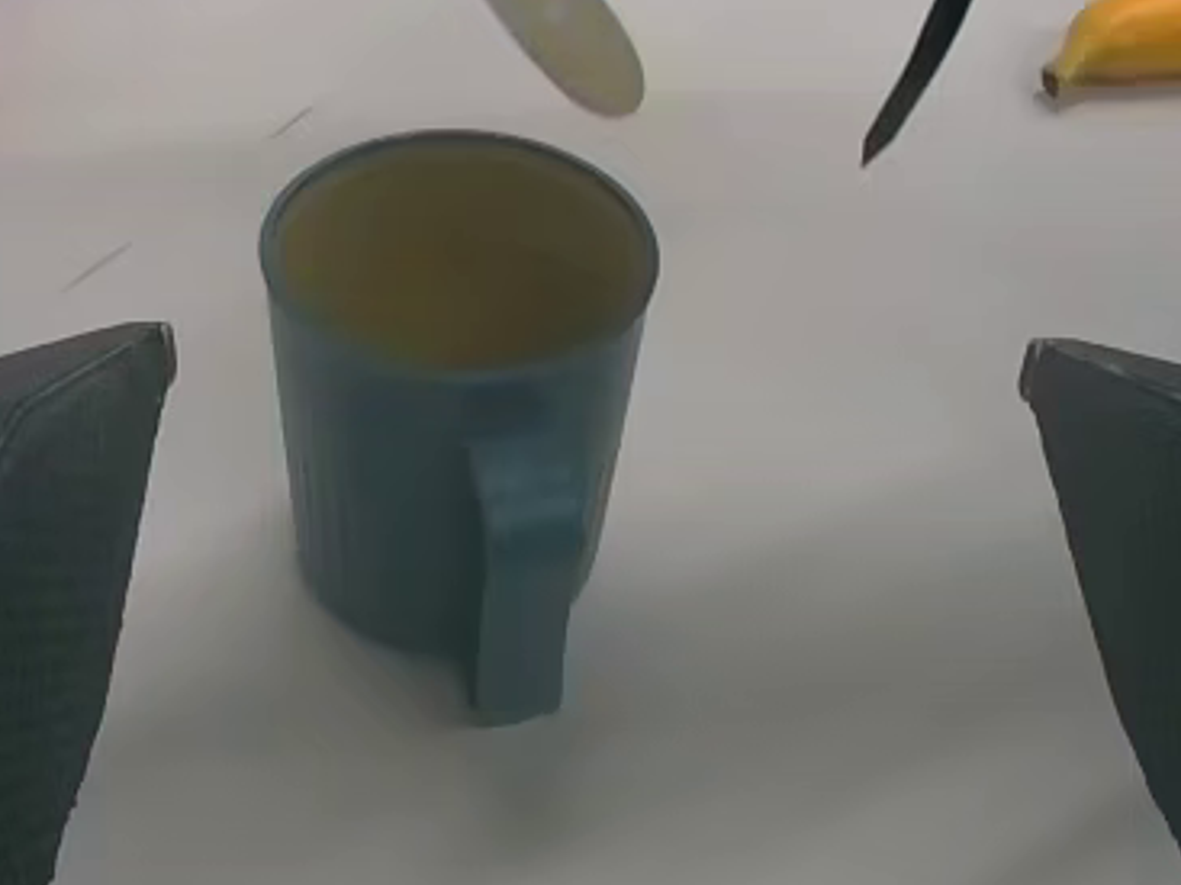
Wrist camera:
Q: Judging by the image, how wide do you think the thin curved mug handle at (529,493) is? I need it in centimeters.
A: Looks like 1.9 centimeters.
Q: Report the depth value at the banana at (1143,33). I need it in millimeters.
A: It's about 465 millimeters away.
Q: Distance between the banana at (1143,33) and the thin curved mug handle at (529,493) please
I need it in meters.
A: About 0.349 meters, straight-line.
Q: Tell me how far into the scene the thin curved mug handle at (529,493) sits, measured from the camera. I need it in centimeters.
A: It's roughly 23.9 centimeters from the lens.
